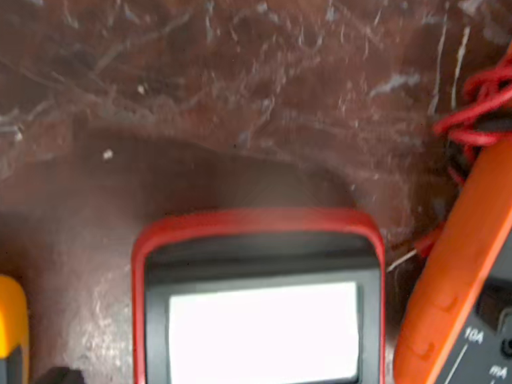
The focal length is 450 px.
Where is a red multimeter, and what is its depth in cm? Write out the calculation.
Location: (256, 285)
Edges: (135, 373), (382, 373)
Apparent span = 382 − 135 = 247 px
Actual span ≈ 8.2 cm
Depth = focal length × actual span / apparent span = 450 × 8.2 / 247 = 14.9 cm
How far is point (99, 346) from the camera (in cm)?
17.1
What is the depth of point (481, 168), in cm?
15.8
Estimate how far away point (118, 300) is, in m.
0.171
